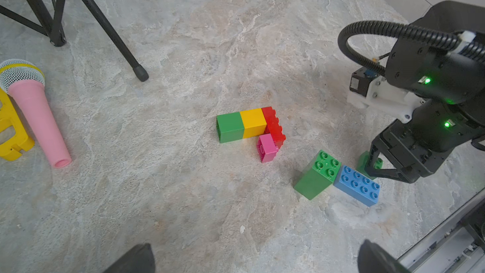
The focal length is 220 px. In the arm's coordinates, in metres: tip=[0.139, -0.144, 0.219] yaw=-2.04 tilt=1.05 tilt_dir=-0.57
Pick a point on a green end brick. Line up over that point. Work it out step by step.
Green end brick: at (321, 170)
Going straight down, the gripper lands at: (227, 269)
Gap right in the picture ≈ 0.107 m
Gap up in the picture ≈ 0.097 m
Picture right, in the arm's axes = (cos(yaw), sin(yaw)) = (cos(-2.04), sin(-2.04)) = (-0.452, -0.892)
Picture up, in the arm's axes = (-sin(yaw), cos(yaw)) = (0.892, -0.452)
Move = gap right * picture right + gap up * picture up = 0.107 * (-0.452, -0.892) + 0.097 * (0.892, -0.452) = (0.038, -0.139) m
Goal = tip + move = (0.139, -0.144) + (0.038, -0.139) = (0.177, -0.283) m
Length of the move = sqrt(0.038^2 + (-0.139)^2) = 0.144 m
Already lined up (within 0.02 m)? 0.144 >= 0.02, so no
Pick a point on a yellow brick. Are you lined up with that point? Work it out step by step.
Yellow brick: at (253, 119)
Going straight down, the gripper lands at: (227, 269)
Gap right in the picture ≈ 0.028 m
Gap up in the picture ≈ 0.191 m
Picture right, in the arm's axes = (cos(yaw), sin(yaw)) = (cos(-2.04), sin(-2.04)) = (-0.452, -0.892)
Picture up, in the arm's axes = (-sin(yaw), cos(yaw)) = (0.892, -0.452)
Move = gap right * picture right + gap up * picture up = 0.028 * (-0.452, -0.892) + 0.191 * (0.892, -0.452) = (0.158, -0.111) m
Goal = tip + move = (0.139, -0.144) + (0.158, -0.111) = (0.297, -0.255) m
Length of the move = sqrt(0.158^2 + (-0.111)^2) = 0.193 m
Lined up (within 0.02 m)? 0.193 >= 0.02, so no
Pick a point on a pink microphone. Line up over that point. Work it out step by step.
Pink microphone: at (18, 75)
Going straight down, the gripper lands at: (227, 269)
Gap right in the picture ≈ -0.309 m
Gap up in the picture ≈ 0.218 m
Picture right, in the arm's axes = (cos(yaw), sin(yaw)) = (cos(-2.04), sin(-2.04)) = (-0.452, -0.892)
Picture up, in the arm's axes = (-sin(yaw), cos(yaw)) = (0.892, -0.452)
Move = gap right * picture right + gap up * picture up = -0.309 * (-0.452, -0.892) + 0.218 * (0.892, -0.452) = (0.334, 0.177) m
Goal = tip + move = (0.139, -0.144) + (0.334, 0.177) = (0.473, 0.033) m
Length of the move = sqrt(0.334^2 + 0.177^2) = 0.378 m
Already lined up (within 0.02 m)? 0.378 >= 0.02, so no
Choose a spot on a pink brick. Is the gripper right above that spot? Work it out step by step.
Pink brick: at (266, 148)
Going straight down, the gripper lands at: (227, 269)
Gap right in the picture ≈ 0.048 m
Gap up in the picture ≈ 0.144 m
Picture right, in the arm's axes = (cos(yaw), sin(yaw)) = (cos(-2.04), sin(-2.04)) = (-0.452, -0.892)
Picture up, in the arm's axes = (-sin(yaw), cos(yaw)) = (0.892, -0.452)
Move = gap right * picture right + gap up * picture up = 0.048 * (-0.452, -0.892) + 0.144 * (0.892, -0.452) = (0.107, -0.108) m
Goal = tip + move = (0.139, -0.144) + (0.107, -0.108) = (0.246, -0.252) m
Length of the move = sqrt(0.107^2 + (-0.108)^2) = 0.152 m
Lined up (within 0.02 m)? 0.152 >= 0.02, so no
